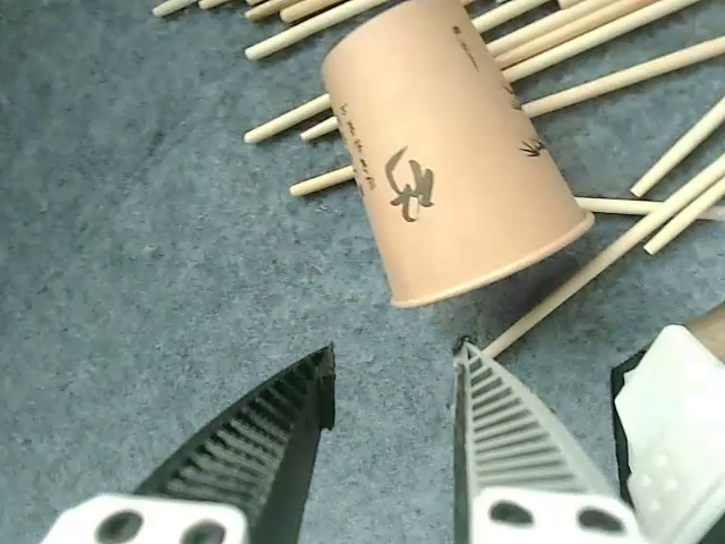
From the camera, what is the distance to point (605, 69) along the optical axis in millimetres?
188

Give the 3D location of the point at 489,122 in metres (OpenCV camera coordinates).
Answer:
(0.038, -0.045, 0.152)

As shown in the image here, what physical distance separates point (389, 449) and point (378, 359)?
0.173ft

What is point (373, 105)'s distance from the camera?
15.9 centimetres

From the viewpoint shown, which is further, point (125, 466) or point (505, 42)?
point (125, 466)

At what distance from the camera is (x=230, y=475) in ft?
0.282

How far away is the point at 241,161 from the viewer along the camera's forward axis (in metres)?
0.243

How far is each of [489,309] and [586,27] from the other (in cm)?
11.6

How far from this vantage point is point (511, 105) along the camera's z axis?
15.9 centimetres

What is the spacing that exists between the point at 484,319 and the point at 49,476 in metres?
0.328

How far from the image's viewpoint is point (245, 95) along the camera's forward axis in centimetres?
23.3

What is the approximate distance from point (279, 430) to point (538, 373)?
16.5cm

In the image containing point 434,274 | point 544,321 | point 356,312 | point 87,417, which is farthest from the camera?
point 87,417

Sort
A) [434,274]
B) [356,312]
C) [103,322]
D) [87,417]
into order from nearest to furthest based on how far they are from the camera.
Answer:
[434,274] → [356,312] → [103,322] → [87,417]

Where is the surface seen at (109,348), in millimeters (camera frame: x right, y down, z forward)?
(-150, 45, 306)

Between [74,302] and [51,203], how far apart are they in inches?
2.30

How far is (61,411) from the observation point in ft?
1.099

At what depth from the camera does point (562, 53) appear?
0.187 metres

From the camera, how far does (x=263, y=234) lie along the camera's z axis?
0.252m

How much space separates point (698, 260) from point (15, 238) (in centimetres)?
34.9

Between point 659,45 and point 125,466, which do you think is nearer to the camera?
point 659,45

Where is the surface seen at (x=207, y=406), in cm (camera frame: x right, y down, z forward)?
(-8.9, 7.7, 29.8)

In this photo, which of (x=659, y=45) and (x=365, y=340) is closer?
(x=659, y=45)
